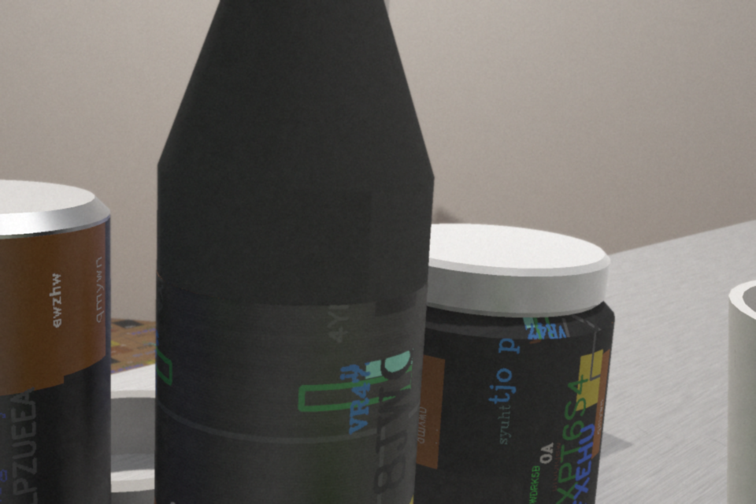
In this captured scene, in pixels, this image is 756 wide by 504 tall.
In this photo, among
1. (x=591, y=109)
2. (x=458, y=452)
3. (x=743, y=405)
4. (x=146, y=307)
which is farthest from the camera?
(x=146, y=307)

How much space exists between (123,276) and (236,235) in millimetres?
3259

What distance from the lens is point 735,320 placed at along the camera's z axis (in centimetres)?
22.3

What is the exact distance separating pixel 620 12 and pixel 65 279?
2.994 metres

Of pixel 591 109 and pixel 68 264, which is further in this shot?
pixel 591 109

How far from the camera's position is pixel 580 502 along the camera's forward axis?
30.6cm

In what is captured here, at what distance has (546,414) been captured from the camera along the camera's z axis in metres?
0.288

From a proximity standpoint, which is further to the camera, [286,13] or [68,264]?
[68,264]

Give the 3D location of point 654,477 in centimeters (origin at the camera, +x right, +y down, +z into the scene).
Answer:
(11.3, 9.2, 39.4)

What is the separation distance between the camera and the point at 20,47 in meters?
3.204

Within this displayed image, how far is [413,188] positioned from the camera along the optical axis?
0.640ft

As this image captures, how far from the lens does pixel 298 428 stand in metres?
0.192

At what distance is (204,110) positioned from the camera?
0.190 m

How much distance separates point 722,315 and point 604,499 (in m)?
0.329

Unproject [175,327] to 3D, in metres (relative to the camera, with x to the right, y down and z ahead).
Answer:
(-0.042, 0.016, 0.198)

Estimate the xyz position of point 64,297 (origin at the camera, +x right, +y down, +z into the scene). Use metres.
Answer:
(-0.077, 0.011, 0.236)

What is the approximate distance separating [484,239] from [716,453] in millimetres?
176

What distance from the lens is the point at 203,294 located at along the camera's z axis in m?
0.191

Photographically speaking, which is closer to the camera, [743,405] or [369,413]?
[369,413]

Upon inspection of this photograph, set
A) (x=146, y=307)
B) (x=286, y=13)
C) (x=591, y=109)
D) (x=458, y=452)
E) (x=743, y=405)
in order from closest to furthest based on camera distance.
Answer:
(x=286, y=13)
(x=743, y=405)
(x=458, y=452)
(x=591, y=109)
(x=146, y=307)

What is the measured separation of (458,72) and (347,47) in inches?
116.68

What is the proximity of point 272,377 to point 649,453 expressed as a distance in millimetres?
275

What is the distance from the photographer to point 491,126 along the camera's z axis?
3116 mm
